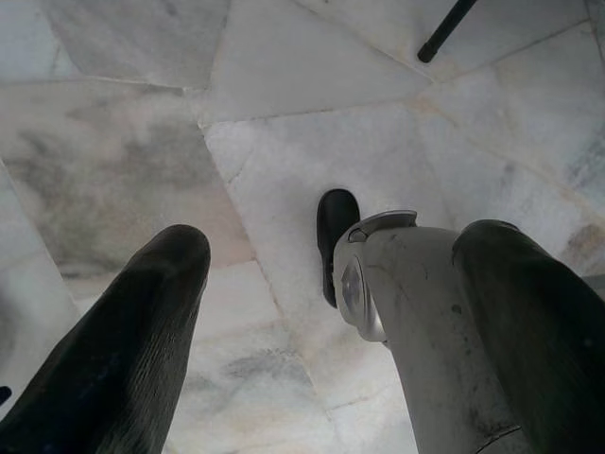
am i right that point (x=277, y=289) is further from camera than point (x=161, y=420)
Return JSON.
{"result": true}

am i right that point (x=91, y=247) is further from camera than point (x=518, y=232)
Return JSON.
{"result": true}

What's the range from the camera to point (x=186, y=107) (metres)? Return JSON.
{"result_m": 0.549}

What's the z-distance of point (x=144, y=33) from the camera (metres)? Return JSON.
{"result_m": 0.534}

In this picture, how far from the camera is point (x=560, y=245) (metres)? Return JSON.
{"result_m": 0.604}

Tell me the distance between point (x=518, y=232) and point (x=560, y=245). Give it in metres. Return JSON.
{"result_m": 0.624}

